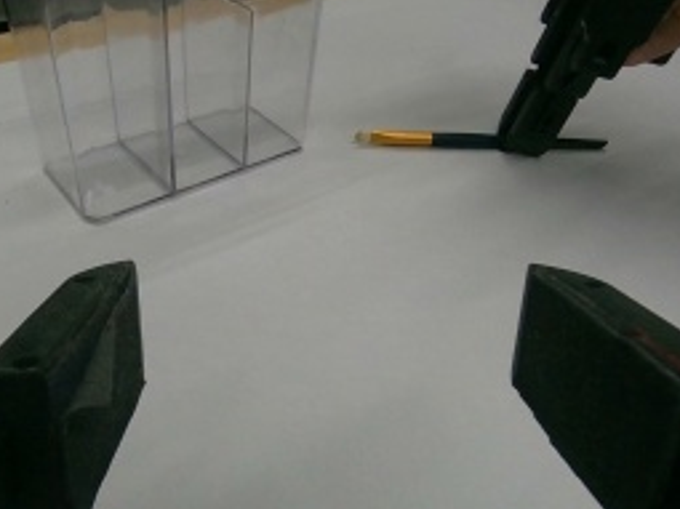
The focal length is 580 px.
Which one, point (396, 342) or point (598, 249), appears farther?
point (598, 249)

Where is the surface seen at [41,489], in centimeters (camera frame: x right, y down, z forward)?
(-3.7, 2.9, 6.6)

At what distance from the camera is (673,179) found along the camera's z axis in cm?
35.5

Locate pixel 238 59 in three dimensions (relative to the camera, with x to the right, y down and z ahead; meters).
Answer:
(-0.045, -0.085, 0.252)

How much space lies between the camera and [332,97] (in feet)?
1.224

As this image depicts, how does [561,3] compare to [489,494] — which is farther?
[561,3]

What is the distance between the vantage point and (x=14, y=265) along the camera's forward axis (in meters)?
0.222

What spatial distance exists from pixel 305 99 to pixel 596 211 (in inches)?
6.35

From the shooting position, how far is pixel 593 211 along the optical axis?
317 mm

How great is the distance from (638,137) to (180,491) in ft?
1.163

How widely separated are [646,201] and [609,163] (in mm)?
37

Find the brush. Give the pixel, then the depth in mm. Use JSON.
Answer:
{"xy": [452, 139], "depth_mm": 341}

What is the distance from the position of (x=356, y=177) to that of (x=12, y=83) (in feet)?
0.715

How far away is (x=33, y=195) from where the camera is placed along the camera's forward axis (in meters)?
0.258

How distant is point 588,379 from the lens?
0.083 meters

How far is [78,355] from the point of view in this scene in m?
0.071

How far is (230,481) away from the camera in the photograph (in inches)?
6.72
